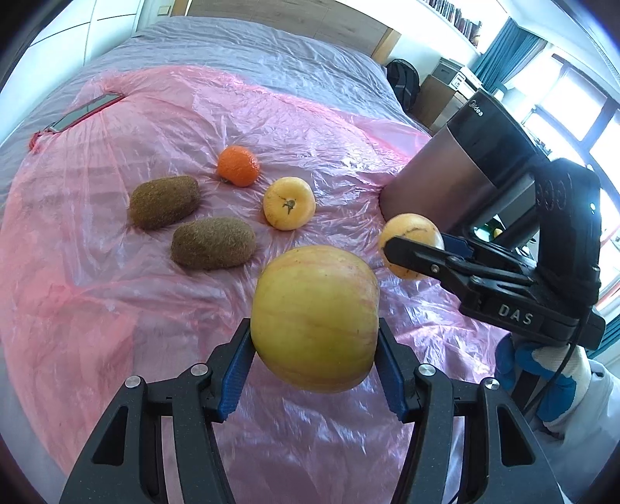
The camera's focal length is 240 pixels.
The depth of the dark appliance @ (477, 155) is 7.8 inches.
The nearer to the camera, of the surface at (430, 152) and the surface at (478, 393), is the surface at (478, 393).
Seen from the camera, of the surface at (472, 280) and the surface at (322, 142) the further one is the surface at (322, 142).
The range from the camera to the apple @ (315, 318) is 3.1 inches.
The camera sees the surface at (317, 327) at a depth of 3.1 inches.
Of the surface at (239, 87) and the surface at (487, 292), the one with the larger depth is the surface at (239, 87).
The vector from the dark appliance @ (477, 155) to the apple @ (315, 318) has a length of 10.1 inches.
